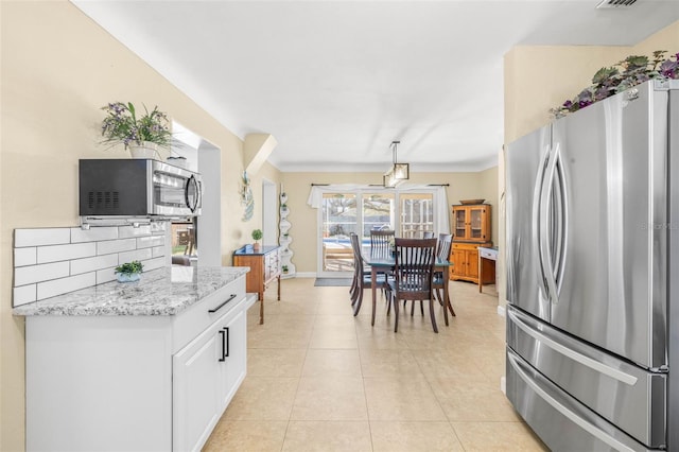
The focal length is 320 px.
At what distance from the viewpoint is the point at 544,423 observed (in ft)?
5.41

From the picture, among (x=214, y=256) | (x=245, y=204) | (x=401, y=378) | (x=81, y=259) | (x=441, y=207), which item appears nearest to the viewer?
(x=81, y=259)

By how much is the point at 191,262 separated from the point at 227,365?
344 cm

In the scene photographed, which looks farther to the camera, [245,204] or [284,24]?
[245,204]

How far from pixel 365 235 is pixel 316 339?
12.9 ft

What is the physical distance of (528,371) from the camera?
180 centimetres

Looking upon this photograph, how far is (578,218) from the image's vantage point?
1410 mm

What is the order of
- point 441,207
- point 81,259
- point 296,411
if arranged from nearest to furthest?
1. point 81,259
2. point 296,411
3. point 441,207

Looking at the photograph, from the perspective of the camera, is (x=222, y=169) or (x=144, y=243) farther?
(x=222, y=169)

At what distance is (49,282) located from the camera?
147cm

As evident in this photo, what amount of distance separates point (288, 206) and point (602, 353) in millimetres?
6071

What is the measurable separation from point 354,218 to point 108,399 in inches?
233

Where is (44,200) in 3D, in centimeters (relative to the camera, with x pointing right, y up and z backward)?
(-137, 12, -146)

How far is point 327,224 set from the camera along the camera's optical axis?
23.0ft

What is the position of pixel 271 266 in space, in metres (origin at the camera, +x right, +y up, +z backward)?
(-0.95, -0.56, -4.38)

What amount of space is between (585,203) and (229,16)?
6.87 ft

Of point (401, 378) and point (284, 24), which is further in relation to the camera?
point (401, 378)

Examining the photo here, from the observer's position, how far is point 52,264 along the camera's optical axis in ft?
4.86

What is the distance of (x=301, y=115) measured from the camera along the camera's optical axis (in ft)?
11.7

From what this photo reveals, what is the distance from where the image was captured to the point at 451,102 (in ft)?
10.5

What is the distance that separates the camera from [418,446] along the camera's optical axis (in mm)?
1773

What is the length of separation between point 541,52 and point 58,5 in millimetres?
2848

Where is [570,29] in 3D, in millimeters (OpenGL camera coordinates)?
(1464, 1249, -2010)
